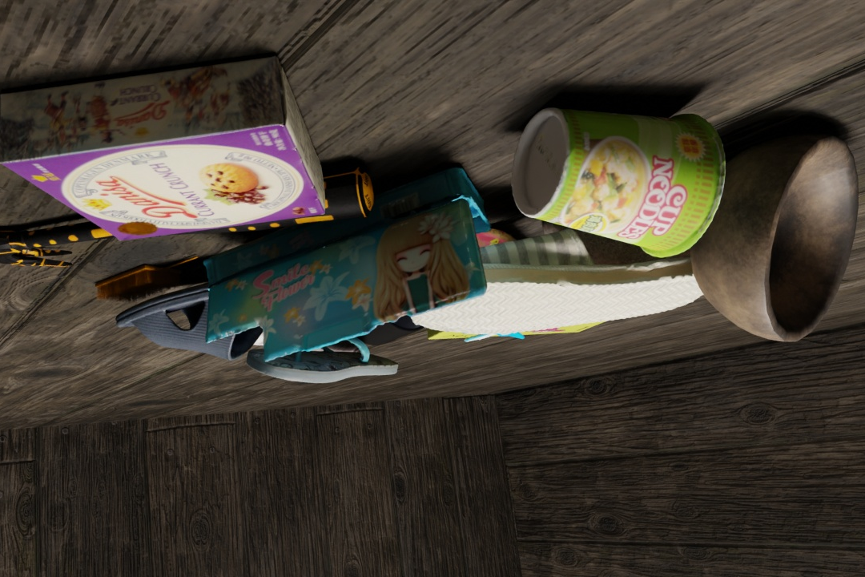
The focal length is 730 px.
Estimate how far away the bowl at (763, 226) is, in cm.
59.0
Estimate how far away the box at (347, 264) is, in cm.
57.7
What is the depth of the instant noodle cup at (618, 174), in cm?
48.7
